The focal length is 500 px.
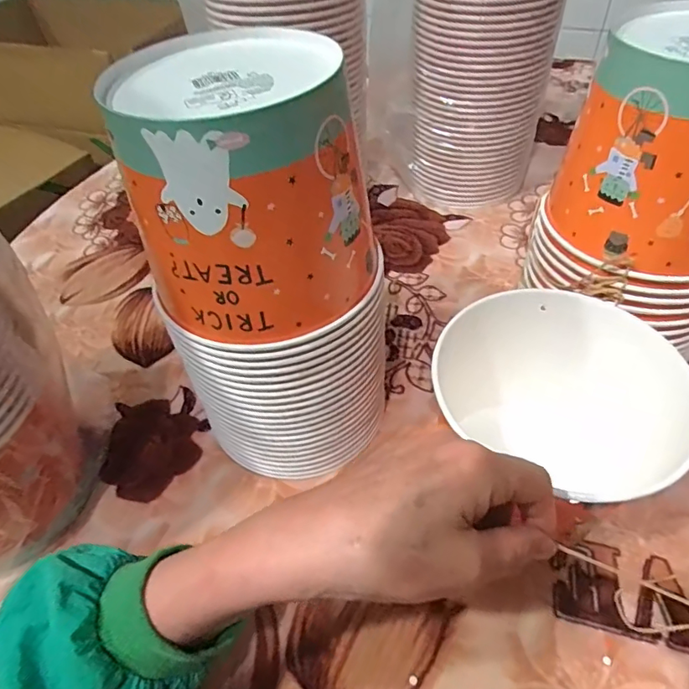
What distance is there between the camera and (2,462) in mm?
310

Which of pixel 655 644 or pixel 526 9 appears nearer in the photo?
pixel 655 644

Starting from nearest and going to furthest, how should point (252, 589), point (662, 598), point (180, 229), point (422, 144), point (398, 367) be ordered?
point (252, 589)
point (180, 229)
point (662, 598)
point (398, 367)
point (422, 144)

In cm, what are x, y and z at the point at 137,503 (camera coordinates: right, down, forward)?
(-17.1, 13.1, 41.5)

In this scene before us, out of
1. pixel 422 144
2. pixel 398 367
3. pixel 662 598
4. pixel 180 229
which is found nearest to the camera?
pixel 180 229

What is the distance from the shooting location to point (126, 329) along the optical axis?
21.79 inches

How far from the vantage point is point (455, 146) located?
615mm

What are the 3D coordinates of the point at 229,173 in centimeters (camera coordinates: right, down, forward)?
(-5.4, -8.1, 23.6)

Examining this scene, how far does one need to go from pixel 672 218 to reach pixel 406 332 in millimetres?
265

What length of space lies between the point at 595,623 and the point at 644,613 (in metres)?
0.034

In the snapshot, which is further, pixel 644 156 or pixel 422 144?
pixel 422 144

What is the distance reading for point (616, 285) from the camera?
373 millimetres

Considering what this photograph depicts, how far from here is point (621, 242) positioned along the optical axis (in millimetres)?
355

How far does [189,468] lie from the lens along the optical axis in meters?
0.442

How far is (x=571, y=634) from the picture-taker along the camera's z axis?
343 millimetres

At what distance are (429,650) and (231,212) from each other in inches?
12.14

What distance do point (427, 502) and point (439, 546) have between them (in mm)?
18

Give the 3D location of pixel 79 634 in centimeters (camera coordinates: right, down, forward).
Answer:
(-12.3, 13.4, 23.2)

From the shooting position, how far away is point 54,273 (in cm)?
62.7

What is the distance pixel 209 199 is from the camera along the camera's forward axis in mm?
246

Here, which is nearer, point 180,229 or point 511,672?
point 180,229

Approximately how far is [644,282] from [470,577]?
0.879 feet

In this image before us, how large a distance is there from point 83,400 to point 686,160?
0.496 m
